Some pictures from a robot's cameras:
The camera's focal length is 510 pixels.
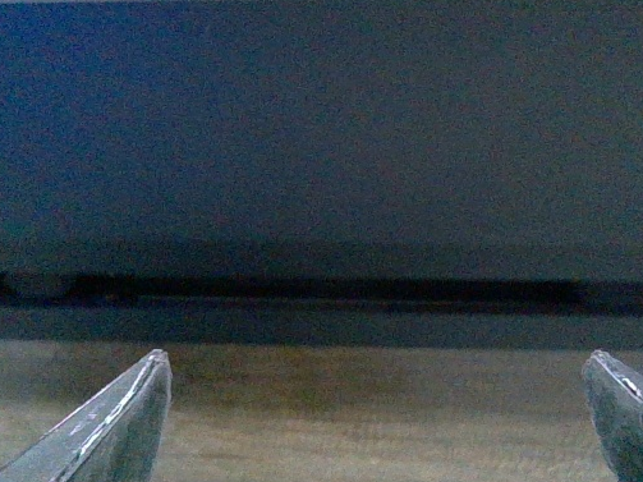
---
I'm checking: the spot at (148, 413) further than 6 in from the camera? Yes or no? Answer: No
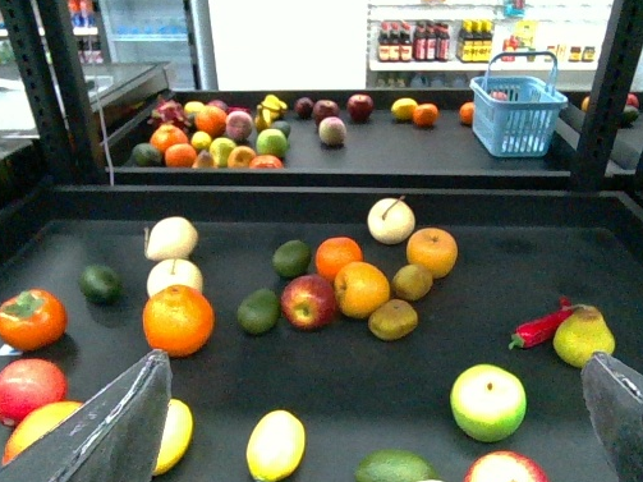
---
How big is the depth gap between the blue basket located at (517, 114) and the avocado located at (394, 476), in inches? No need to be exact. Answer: The blue basket located at (517, 114) sits 33 in further back.
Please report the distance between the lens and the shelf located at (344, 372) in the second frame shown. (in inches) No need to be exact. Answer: Somewhere near 27 in.
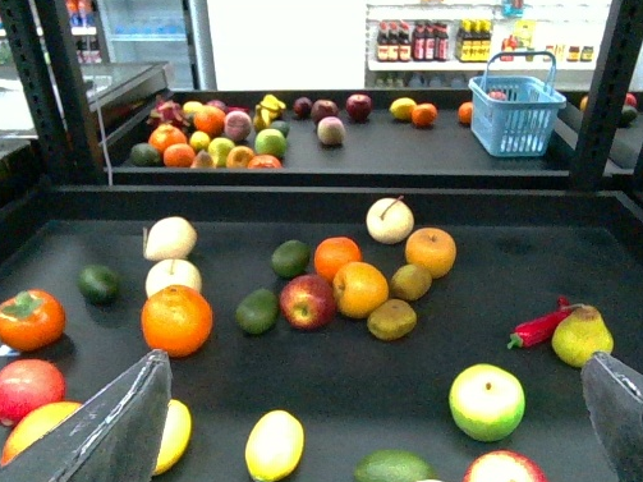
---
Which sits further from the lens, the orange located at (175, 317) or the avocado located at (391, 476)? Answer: The orange, it's more distant.
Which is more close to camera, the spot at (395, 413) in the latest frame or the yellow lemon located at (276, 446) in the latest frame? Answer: The yellow lemon located at (276, 446) in the latest frame.
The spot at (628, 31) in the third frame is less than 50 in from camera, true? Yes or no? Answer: Yes
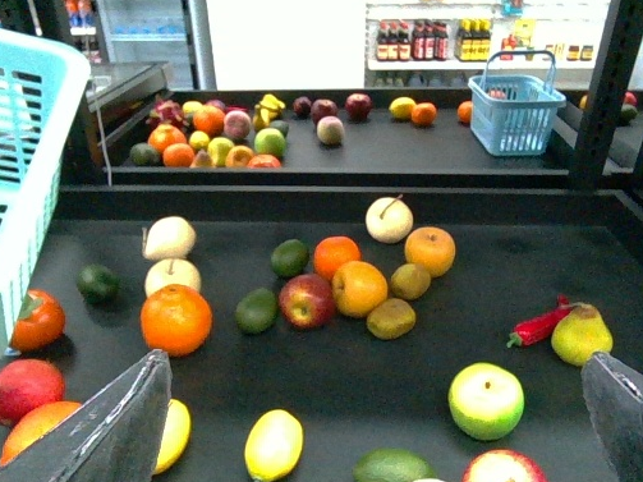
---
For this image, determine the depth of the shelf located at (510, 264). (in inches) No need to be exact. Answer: Its depth is about 35 in.
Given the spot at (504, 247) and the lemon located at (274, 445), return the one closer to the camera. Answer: The lemon located at (274, 445) is closer to the camera.
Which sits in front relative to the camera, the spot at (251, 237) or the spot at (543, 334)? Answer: The spot at (543, 334) is nearer.
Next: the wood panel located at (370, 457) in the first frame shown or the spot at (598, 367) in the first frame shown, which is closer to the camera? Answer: The spot at (598, 367) in the first frame shown is in front.
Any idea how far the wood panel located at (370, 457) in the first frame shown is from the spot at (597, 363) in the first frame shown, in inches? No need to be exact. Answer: roughly 8 in
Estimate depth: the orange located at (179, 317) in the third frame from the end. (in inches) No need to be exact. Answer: Somewhere near 26 in.
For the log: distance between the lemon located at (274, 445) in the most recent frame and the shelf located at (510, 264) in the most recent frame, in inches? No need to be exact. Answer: 22 in
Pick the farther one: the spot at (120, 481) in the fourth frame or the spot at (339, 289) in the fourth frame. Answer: That would be the spot at (339, 289) in the fourth frame.
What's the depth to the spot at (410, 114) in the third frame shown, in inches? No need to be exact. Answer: Its depth is about 65 in.
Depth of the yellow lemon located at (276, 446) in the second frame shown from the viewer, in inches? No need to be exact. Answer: Approximately 21 in.
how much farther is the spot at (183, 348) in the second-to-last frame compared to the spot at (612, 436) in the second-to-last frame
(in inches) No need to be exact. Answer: 23 in, approximately.
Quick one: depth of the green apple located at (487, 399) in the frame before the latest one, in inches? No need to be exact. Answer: Roughly 22 in from the viewpoint.
